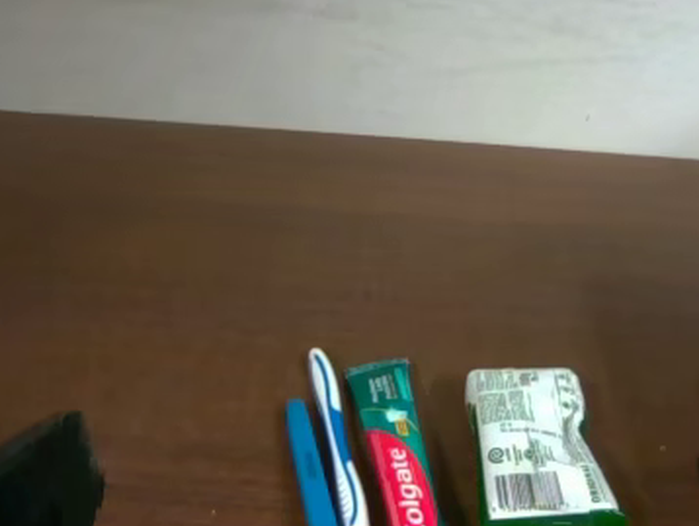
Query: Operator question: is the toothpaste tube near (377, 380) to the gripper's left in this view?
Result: Yes.
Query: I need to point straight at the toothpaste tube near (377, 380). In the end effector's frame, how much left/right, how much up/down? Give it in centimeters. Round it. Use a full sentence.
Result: The sideways and vertical offset from the gripper's axis to the toothpaste tube near (377, 380) is 2 centimeters left and 15 centimeters down.
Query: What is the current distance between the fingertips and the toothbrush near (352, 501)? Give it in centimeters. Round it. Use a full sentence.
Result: The gap between the jaw tips and the toothbrush near (352, 501) is about 19 centimeters.
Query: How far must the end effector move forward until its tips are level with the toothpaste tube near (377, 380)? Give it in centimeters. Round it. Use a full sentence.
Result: Along the gripper's pointing direction, the toothpaste tube near (377, 380) lies ahead of the fingertips by 19 centimeters.
